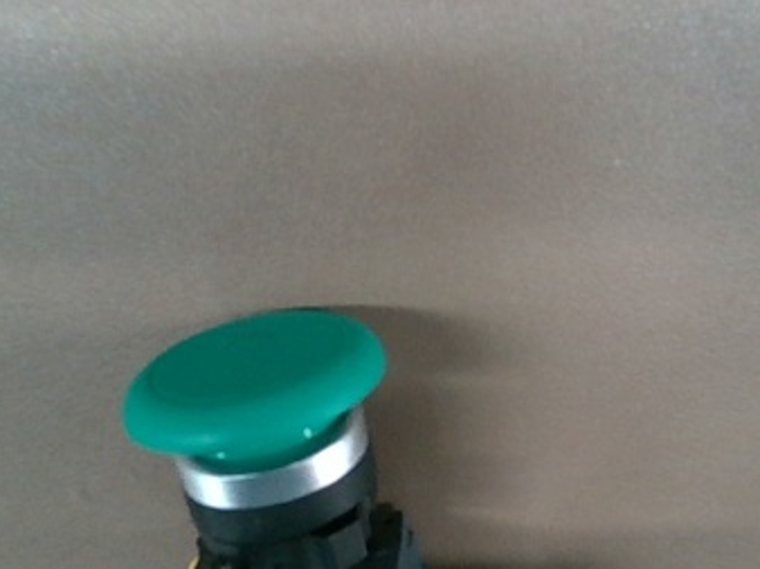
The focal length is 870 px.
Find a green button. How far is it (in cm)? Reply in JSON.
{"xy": [241, 396], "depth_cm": 12.3}
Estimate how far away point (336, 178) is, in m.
0.137
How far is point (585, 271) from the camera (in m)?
0.139
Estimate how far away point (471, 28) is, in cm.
12.8
